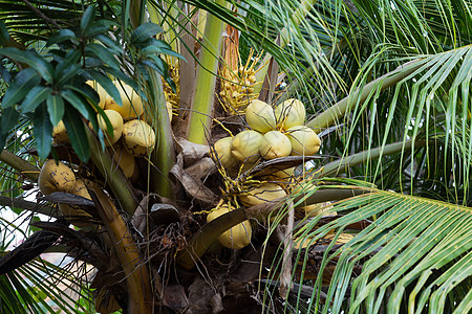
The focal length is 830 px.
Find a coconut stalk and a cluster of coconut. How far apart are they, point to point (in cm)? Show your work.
Coconut stalk: at (254, 214), depth: about 388.2 cm
Cluster of coconut: at (266, 147), depth: about 406.1 cm
Offset across the image: about 32.3 cm
Depth offset = 406.1 - 388.2 = 17.9 cm
Distance = sqrt(offset across the image^2 + depth offset^2) = sqrt(32.3^2 + 17.9^2) = 36.9 cm
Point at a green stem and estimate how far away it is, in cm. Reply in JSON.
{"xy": [164, 140], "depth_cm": 418.5}
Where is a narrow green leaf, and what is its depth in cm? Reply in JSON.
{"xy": [42, 132], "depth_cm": 275.6}
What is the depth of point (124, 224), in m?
4.027
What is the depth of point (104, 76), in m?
2.963
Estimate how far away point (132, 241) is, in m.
4.086
